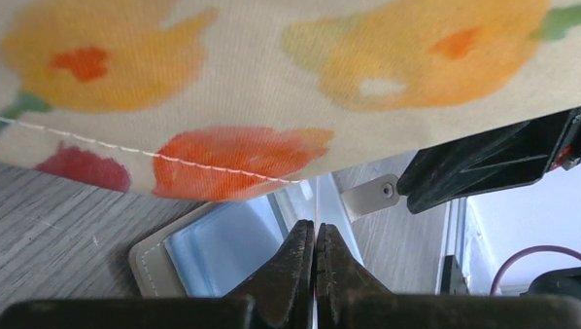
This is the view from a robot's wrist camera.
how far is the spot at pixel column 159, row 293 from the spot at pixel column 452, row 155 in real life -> 156 mm
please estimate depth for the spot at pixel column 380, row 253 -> 322 mm
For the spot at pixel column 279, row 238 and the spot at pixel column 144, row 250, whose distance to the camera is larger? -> the spot at pixel column 279, row 238
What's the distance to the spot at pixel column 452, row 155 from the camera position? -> 216 mm
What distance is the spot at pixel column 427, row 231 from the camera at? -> 442 mm
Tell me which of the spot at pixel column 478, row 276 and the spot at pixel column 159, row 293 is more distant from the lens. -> the spot at pixel column 478, row 276
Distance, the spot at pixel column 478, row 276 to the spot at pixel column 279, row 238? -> 474 mm
